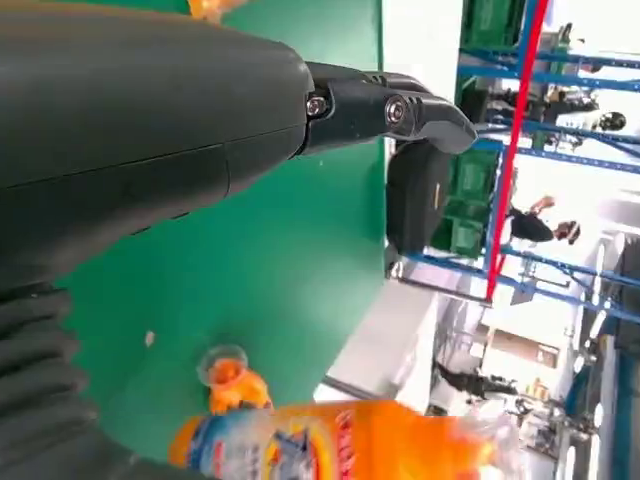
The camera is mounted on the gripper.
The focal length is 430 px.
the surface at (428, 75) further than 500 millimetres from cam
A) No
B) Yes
B

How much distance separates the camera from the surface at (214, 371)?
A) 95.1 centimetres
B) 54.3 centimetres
B

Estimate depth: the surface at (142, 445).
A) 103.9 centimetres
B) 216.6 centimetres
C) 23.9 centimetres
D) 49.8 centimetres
D

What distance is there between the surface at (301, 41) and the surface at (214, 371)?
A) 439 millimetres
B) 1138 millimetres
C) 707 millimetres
A

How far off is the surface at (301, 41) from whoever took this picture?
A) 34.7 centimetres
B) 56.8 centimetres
B

